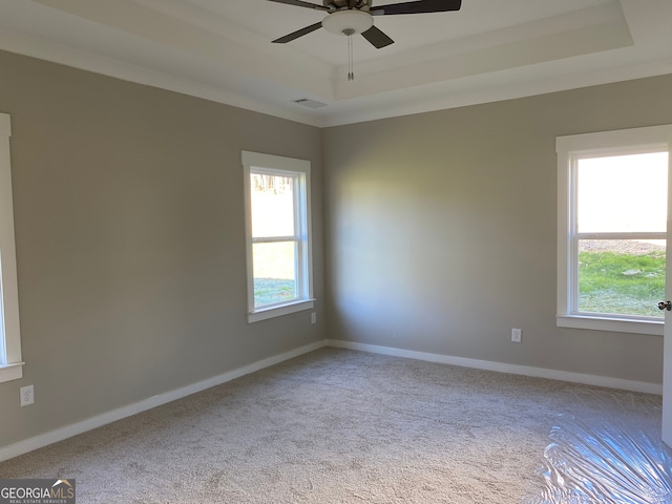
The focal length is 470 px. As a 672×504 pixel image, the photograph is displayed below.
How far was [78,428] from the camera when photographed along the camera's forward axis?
315 centimetres

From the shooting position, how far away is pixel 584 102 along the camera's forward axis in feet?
12.5

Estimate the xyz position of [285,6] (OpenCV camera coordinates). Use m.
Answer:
(-0.34, -1.63, 3.16)

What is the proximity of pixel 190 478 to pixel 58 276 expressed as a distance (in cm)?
153

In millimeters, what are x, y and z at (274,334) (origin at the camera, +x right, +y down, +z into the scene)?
(-610, 818, 4711)

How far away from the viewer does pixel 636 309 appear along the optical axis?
3.77m

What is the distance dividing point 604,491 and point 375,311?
2.87 metres

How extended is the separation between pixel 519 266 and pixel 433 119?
1586 mm

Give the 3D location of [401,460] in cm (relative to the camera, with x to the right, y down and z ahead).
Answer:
(38, 120, 274)

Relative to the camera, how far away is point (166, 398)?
3.71 m

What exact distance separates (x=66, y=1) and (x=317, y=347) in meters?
3.83

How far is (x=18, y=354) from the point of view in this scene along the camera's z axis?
2861 millimetres

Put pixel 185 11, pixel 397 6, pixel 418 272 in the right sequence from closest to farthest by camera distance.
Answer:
pixel 397 6
pixel 185 11
pixel 418 272

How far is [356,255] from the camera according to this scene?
5121 mm

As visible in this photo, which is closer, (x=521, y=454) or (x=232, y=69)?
(x=521, y=454)

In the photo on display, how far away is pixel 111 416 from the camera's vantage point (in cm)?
335

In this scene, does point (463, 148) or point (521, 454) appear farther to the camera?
point (463, 148)

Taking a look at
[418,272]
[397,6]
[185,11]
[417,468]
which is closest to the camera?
[397,6]

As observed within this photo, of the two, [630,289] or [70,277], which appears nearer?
[70,277]

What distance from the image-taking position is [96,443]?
9.88 ft

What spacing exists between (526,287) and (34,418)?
381cm

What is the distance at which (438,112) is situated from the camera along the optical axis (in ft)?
14.7

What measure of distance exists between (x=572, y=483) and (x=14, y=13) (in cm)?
385
